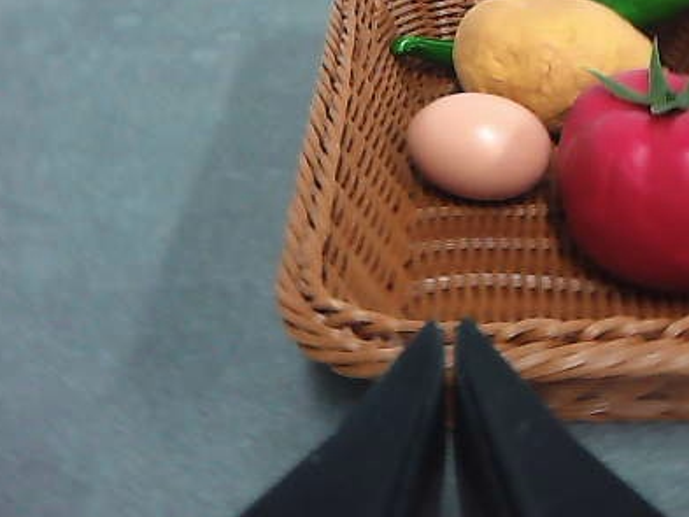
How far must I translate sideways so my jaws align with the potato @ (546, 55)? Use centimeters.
right 4.0 cm
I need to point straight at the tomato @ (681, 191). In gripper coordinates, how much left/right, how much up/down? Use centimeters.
right 7.0 cm, then down 2.6 cm
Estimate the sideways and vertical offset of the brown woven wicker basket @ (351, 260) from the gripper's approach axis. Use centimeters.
left 3.2 cm, then down 4.9 cm
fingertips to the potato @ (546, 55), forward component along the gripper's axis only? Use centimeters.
22.7 cm
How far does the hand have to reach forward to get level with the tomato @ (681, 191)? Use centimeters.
12.0 cm
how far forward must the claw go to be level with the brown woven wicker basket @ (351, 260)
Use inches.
4.7 in
